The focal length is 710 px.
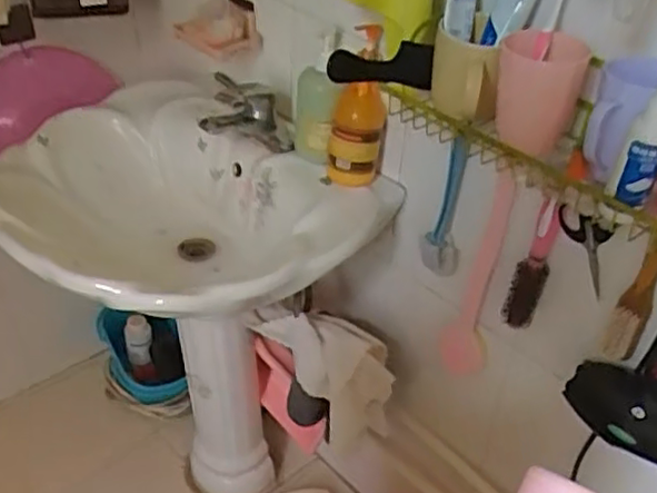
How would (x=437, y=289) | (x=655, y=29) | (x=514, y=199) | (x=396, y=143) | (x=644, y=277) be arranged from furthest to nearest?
(x=437, y=289) > (x=396, y=143) > (x=514, y=199) > (x=644, y=277) > (x=655, y=29)

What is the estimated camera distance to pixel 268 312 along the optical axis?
1.139m

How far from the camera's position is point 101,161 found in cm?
113.8

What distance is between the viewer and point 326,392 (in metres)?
1.090

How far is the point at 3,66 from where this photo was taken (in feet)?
4.016

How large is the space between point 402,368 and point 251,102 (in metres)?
0.523

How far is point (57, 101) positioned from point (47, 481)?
84.3cm

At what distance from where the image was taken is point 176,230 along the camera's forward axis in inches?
46.23

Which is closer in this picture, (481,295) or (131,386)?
(481,295)

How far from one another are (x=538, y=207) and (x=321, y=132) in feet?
1.150

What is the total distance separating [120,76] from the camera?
1.365 metres

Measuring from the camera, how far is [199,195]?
116.4cm

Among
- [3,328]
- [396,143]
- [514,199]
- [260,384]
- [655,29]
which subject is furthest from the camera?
[3,328]

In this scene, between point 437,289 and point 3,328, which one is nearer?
point 437,289

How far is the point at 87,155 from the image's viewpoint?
1.129 metres

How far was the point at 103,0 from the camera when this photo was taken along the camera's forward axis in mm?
1121

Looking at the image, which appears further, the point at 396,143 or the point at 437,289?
the point at 437,289

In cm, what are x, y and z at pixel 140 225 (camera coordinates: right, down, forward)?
(-30.2, -3.2, 116.5)

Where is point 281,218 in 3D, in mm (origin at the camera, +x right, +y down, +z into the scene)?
(-69, -40, 1073)

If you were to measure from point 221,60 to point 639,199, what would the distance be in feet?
2.413

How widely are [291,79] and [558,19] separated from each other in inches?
17.66

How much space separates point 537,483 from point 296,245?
2.472ft

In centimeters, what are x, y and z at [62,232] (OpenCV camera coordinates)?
(-40.6, -2.0, 111.0)
